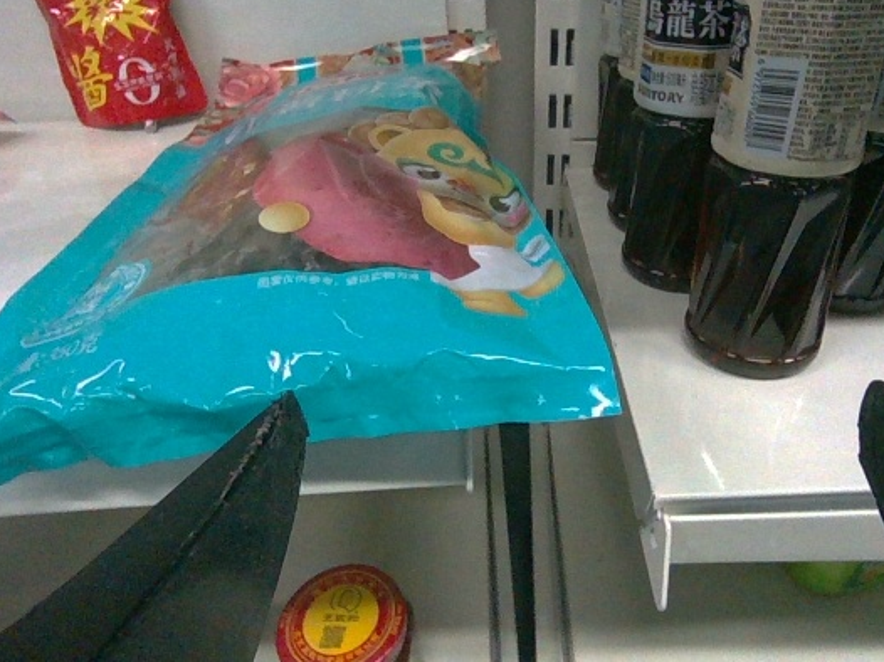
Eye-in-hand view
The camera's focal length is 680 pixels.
Is the oolong tea bottles within 0.04 m of the gripper's line of approach?
nope
How far away is the teal snack bag from the hand's fingertips?
0.148 m
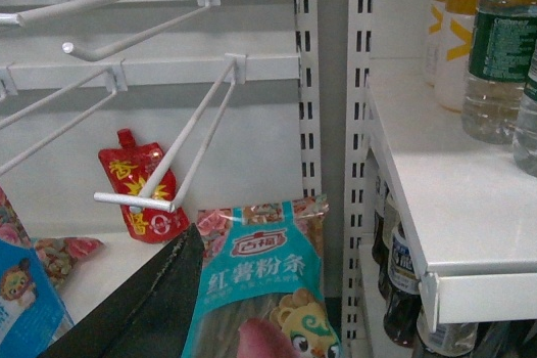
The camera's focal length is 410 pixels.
How far away is the noodle packet @ (x=262, y=308) from the hand's fingertips?
0.400 m
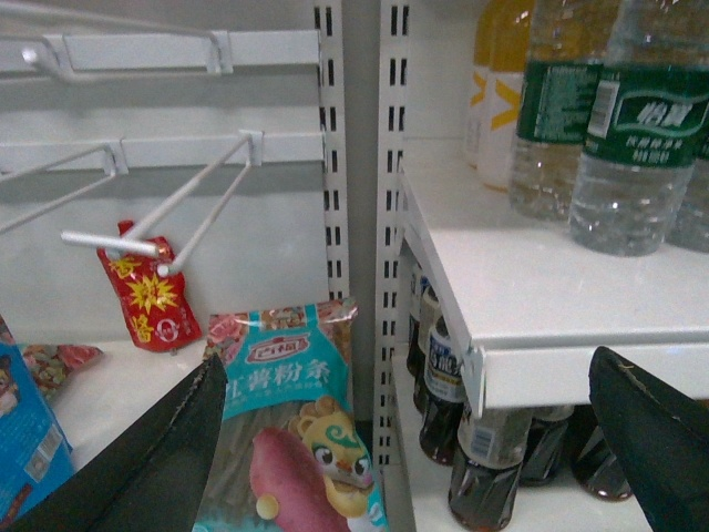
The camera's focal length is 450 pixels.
How far away is the teal snack bag @ (x=295, y=431) from the hand's fingertips?
0.353 m
